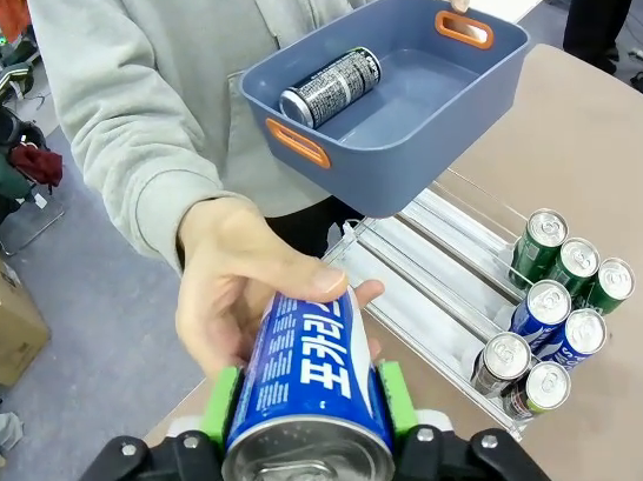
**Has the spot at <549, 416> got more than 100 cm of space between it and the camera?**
no

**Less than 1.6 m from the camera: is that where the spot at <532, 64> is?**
yes

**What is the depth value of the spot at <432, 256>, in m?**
about 0.608 m

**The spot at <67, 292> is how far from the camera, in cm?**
about 179.2 cm

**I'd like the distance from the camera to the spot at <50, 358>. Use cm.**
about 162.0 cm

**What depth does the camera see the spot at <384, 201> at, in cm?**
about 36.7 cm

